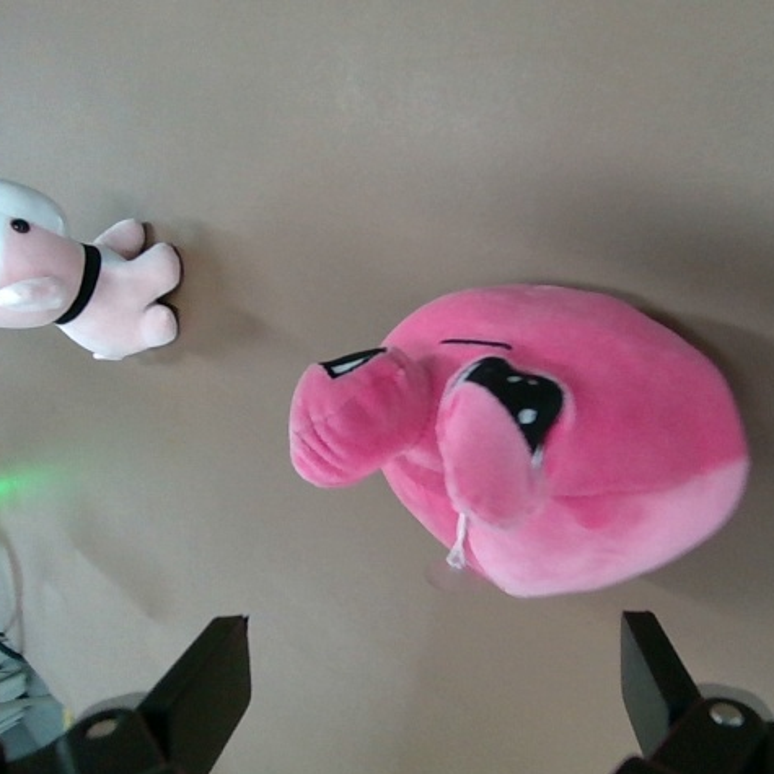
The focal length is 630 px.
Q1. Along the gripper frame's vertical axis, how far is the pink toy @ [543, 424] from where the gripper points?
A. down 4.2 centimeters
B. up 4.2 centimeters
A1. B. up 4.2 centimeters

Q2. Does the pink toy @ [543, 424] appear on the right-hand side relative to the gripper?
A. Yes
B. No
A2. A. Yes

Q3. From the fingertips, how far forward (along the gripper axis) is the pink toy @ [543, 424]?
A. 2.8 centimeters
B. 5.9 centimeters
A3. B. 5.9 centimeters

